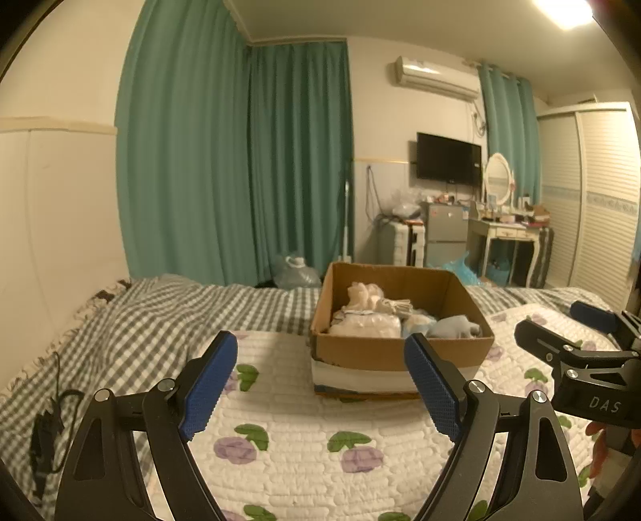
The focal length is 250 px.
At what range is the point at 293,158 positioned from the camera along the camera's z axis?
202.4 centimetres

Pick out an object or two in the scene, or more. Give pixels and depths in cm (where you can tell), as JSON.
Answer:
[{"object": "white padded pack", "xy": [367, 327], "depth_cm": 26.1}, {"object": "pale blue plush toy", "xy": [454, 327], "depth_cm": 26.7}, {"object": "open brown cardboard box", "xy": [400, 353]}]

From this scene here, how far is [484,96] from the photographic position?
169.2 cm

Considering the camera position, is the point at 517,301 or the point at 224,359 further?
the point at 517,301

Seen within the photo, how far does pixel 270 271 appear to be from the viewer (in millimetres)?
2299

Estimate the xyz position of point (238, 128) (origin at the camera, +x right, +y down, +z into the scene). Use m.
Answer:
(-0.624, -1.112, 1.644)

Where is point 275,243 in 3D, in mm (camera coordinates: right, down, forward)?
(-395, -238, 2249)

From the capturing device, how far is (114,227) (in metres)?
0.52

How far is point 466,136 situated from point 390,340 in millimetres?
2528

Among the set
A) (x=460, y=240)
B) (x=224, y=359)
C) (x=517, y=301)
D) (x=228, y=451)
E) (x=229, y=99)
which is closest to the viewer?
(x=224, y=359)

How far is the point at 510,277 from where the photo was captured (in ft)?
6.83

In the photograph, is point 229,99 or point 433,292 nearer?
point 433,292

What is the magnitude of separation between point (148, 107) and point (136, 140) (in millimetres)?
158

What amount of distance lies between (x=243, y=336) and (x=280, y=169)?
1974 mm

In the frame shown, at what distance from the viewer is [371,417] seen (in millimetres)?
267

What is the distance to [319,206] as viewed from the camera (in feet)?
7.12

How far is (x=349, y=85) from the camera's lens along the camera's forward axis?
1793 mm

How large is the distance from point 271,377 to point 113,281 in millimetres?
566
